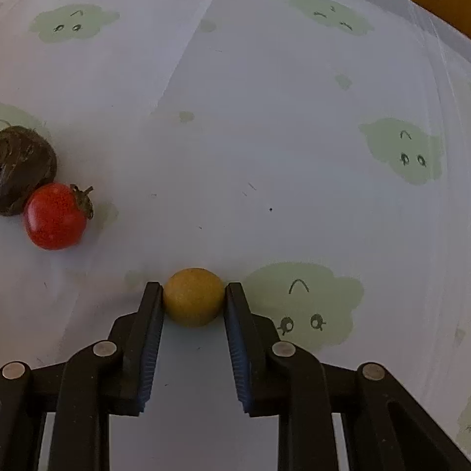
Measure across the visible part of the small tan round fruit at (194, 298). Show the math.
Real span ≈ 2.3 cm
Opposite edges: (194, 268), (194, 327)
Span in the image = 327 - 268 = 59 px
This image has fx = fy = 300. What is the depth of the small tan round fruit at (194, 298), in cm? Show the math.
Distance = focal length * real span / span in the image = 300 * 2.3 / 59 = 11.7 cm
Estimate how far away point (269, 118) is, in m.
0.15
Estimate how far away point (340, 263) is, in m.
0.13
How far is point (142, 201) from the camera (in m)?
0.13
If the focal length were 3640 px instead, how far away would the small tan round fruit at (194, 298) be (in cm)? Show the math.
Distance = focal length * real span / span in the image = 3640 * 2.3 / 59 = 141.9 cm
